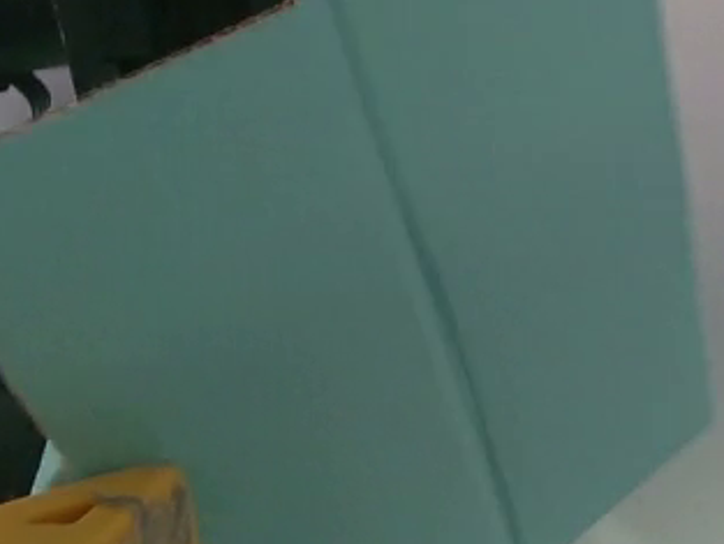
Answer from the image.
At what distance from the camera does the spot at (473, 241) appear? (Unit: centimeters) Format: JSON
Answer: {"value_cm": 10.8}
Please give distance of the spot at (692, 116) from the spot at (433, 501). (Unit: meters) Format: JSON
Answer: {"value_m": 0.224}
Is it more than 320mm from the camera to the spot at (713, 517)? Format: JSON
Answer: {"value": false}
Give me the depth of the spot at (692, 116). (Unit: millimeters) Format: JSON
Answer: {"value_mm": 299}
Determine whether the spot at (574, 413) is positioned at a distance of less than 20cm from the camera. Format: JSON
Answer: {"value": true}
